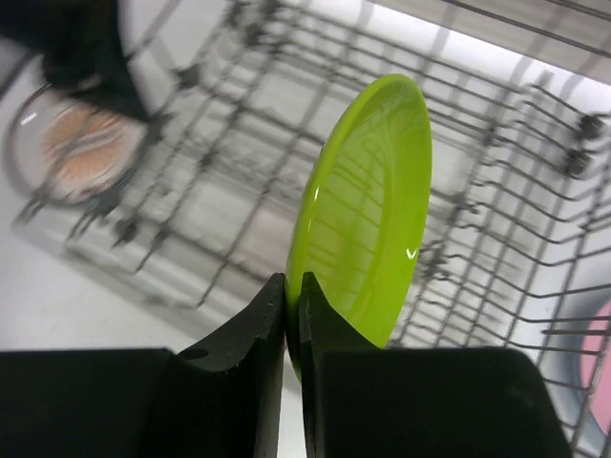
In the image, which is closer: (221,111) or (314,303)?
(314,303)

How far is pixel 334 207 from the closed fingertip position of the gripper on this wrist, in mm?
50

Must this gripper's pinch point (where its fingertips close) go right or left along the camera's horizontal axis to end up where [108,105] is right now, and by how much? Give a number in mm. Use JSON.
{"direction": "left", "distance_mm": 182}

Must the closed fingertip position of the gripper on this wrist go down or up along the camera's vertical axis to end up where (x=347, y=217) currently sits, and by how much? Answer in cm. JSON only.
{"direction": "up", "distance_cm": 2.7}

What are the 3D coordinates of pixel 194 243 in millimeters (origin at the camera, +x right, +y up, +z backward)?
(-146, -16, -488)

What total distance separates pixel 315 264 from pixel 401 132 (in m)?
0.09

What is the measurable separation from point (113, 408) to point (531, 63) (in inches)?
24.60

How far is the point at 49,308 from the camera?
0.48 metres

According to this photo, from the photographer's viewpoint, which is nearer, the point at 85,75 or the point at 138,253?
the point at 85,75

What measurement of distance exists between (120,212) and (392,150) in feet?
1.40

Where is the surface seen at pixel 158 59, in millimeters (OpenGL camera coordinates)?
(-221, 257, -558)

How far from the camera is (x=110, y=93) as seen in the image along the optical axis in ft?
1.12

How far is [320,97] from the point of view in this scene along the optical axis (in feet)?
1.71

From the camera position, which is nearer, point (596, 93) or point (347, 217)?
point (347, 217)

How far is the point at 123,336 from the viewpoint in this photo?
468 mm

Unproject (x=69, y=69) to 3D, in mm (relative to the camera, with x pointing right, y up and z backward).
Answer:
(-203, 139, -318)

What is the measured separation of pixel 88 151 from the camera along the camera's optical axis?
520 mm

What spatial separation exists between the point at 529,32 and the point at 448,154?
0.19 metres

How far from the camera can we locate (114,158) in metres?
0.51

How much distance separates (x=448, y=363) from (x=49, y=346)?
0.57 metres

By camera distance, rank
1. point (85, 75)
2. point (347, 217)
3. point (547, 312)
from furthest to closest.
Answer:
point (547, 312)
point (85, 75)
point (347, 217)

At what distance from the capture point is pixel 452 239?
1.519ft

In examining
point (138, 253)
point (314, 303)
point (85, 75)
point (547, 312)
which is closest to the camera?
point (314, 303)

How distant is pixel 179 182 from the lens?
510mm

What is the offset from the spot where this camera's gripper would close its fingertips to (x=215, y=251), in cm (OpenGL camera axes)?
(-11.3, -0.6, -33.5)

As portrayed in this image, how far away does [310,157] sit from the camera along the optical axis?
0.50 meters

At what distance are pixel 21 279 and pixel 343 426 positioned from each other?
0.61 metres
